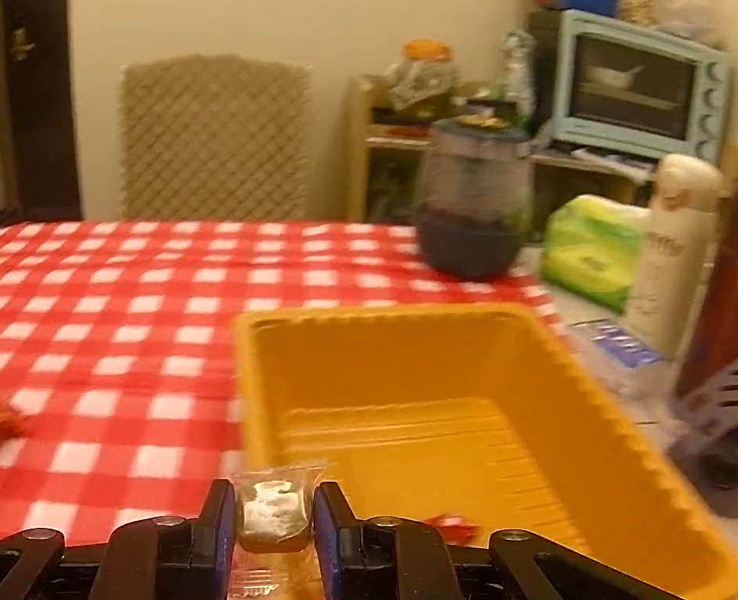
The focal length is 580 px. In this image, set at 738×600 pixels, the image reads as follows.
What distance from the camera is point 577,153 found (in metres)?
1.20

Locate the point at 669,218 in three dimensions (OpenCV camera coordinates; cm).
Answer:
(27.0, -7.7, 47.3)

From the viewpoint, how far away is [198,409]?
0.38 m

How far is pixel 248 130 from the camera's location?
4.071 ft

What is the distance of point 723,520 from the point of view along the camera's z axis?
1.083 ft

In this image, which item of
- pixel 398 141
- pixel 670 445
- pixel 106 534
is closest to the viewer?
pixel 106 534

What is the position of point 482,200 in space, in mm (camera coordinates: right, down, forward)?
(118, -103, 593)

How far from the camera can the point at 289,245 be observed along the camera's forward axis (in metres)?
0.69

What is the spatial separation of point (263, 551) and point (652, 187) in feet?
4.40

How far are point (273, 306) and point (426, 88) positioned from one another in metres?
0.88

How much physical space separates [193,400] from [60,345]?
14.6 centimetres

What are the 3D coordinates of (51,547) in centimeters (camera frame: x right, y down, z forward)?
(-4.8, 3.8, 7.5)

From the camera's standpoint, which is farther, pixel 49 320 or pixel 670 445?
pixel 49 320

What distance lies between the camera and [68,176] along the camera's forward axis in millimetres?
2939

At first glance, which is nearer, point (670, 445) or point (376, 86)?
point (670, 445)

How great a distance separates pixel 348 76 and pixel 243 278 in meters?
0.99

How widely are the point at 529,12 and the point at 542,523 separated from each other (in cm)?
139.9

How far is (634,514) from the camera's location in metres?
0.28

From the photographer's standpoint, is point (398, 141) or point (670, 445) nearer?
point (670, 445)

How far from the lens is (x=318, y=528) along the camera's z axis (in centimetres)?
11.6

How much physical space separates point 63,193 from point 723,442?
132.11 inches

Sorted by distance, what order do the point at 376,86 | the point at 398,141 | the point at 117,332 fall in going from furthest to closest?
1. the point at 376,86
2. the point at 398,141
3. the point at 117,332

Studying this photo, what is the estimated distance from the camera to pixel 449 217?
60.6 centimetres
